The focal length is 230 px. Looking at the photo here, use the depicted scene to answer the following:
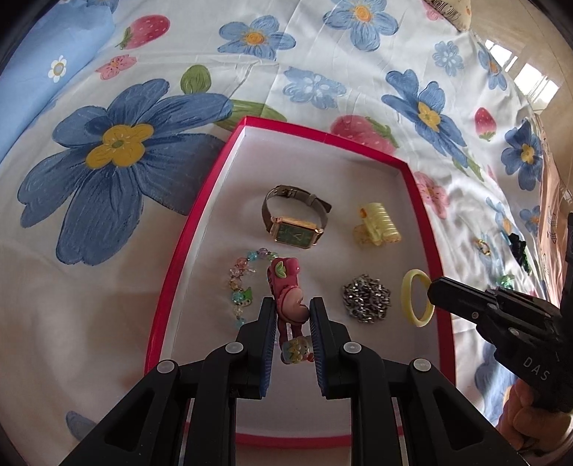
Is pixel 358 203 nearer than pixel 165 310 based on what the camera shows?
No

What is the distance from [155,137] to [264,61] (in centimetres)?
23.6

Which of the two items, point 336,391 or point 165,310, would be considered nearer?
point 336,391

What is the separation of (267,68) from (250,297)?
34.8 cm

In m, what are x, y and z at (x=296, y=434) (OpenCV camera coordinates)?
(0.005, 0.128, 0.103)

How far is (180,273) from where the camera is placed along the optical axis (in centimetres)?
13.5

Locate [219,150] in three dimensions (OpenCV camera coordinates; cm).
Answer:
(-6.7, -8.3, 21.3)

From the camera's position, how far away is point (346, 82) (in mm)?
362

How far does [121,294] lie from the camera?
12.4 cm

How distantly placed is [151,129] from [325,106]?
25.9cm

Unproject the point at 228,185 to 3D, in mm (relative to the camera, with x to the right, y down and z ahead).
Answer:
(-53, -44, 201)

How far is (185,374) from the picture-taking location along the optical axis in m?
0.063

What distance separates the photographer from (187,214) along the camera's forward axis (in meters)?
0.170

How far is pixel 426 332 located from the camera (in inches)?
6.21

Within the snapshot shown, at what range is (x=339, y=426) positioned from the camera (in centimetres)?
11.1

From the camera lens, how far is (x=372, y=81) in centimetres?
39.0

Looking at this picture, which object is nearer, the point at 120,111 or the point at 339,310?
the point at 339,310

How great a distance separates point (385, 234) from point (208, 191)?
0.149 meters

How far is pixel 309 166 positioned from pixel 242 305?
0.162 meters

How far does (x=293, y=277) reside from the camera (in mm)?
120

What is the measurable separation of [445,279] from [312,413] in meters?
0.127

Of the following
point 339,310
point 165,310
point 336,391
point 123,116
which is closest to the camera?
point 336,391

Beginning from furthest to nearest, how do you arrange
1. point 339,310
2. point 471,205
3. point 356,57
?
1. point 356,57
2. point 471,205
3. point 339,310
